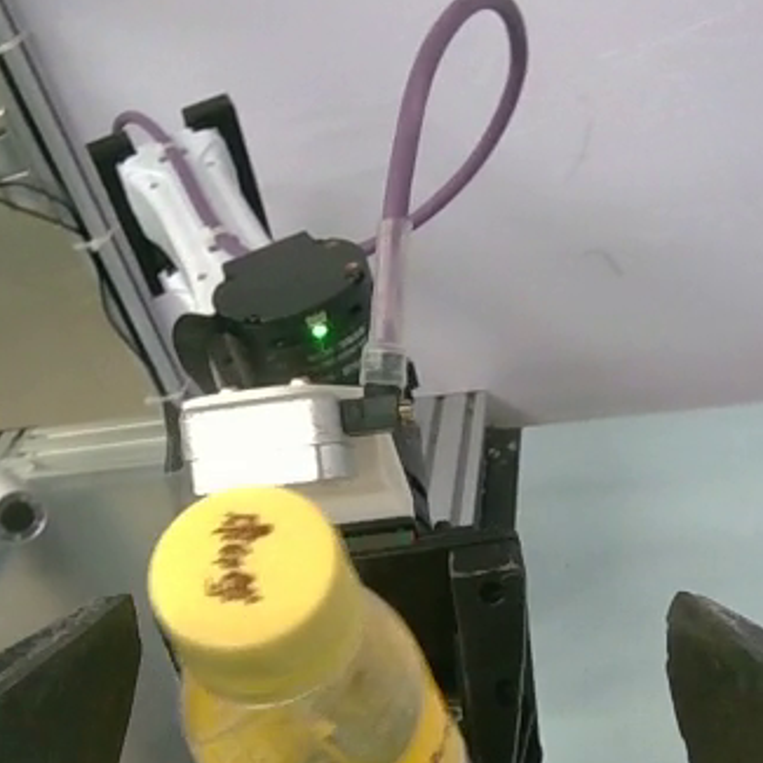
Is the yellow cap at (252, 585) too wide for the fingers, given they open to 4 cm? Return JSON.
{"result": false}
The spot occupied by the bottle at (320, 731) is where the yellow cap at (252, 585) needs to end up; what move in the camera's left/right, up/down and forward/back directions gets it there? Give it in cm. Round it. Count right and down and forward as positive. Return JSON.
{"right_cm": 1, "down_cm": 3, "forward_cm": 2}
